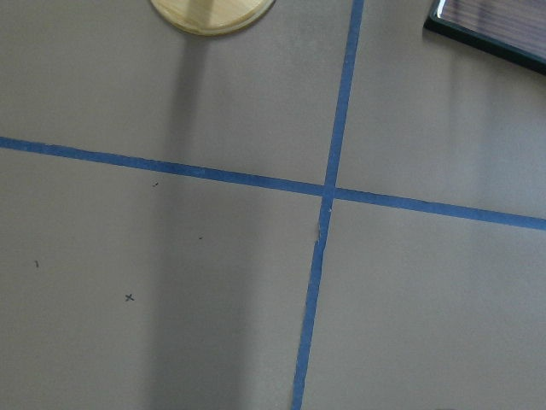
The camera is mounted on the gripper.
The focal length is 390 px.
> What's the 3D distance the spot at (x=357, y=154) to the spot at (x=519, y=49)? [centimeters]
17.1cm
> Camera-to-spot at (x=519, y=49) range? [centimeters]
35.1cm
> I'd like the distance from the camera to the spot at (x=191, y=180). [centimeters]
36.6cm
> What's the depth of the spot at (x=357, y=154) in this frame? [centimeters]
36.2cm
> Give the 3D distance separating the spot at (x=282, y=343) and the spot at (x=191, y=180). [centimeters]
17.1cm
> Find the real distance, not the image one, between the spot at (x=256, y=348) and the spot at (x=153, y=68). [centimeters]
27.6cm
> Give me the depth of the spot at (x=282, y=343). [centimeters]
35.7cm
